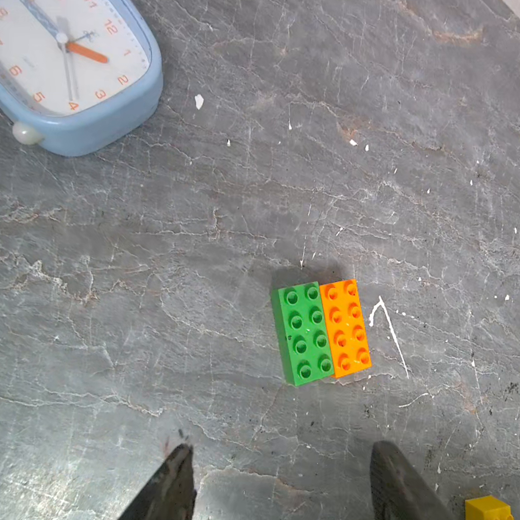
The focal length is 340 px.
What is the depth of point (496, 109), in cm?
36.0
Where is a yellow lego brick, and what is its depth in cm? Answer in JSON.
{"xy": [488, 512], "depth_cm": 27.8}
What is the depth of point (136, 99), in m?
0.198
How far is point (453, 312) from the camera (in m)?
0.311
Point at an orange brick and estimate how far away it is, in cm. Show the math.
Position in the image: (341, 293)
Opposite edges: (337, 282), (352, 372)
Size in pixels = sqrt((352 - 337)^2 + (372 - 282)^2) = 91 px
Actual size: about 6.3 cm
Depth = focal length * actual size / size in pixels = 340 * 6.3 / 91 = 23.5 cm
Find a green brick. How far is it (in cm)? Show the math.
Position in the image: (297, 304)
Opposite edges: (278, 339), (325, 330)
Size in pixels = sqrt((325 - 278)^2 + (339 - 330)^2) = 48 px
Actual size: about 3.4 cm
Depth = focal length * actual size / size in pixels = 340 * 3.4 / 48 = 24.1 cm
